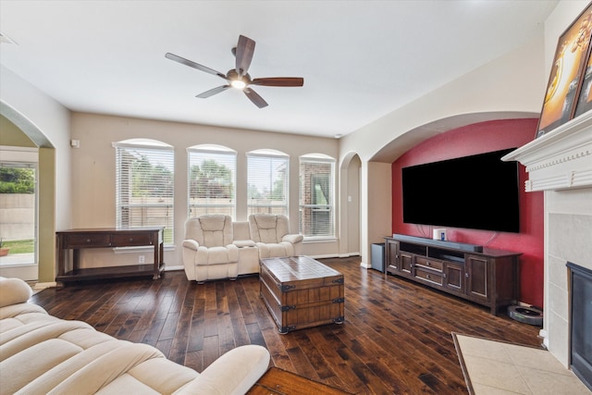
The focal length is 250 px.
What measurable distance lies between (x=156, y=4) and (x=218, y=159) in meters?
3.13

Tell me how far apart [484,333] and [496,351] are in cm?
34

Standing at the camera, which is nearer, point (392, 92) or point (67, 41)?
point (67, 41)

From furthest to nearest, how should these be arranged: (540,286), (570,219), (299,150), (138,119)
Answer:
(299,150), (138,119), (540,286), (570,219)

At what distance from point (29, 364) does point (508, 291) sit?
3990 millimetres

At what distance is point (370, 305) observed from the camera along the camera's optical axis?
2.98m

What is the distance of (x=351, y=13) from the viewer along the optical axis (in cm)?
198

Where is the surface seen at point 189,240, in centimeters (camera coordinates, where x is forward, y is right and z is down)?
(399, -172, 69)

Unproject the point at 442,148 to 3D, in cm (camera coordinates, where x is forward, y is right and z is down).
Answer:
(395, 234, -78)

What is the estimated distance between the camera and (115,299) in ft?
10.4

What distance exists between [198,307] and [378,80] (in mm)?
3503

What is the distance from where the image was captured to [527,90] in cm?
232

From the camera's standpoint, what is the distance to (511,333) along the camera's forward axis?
7.65 feet

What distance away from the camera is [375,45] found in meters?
2.38

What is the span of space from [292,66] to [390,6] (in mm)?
1134

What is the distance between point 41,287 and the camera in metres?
3.55

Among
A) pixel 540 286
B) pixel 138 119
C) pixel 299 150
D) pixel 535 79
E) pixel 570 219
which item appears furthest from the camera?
pixel 299 150

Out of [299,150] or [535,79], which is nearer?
[535,79]

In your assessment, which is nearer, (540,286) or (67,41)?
(67,41)

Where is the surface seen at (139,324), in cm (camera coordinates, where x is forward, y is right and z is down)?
(251, -159, 128)

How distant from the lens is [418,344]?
2.14 meters

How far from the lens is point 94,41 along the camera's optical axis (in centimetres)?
233

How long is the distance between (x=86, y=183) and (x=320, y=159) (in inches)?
173
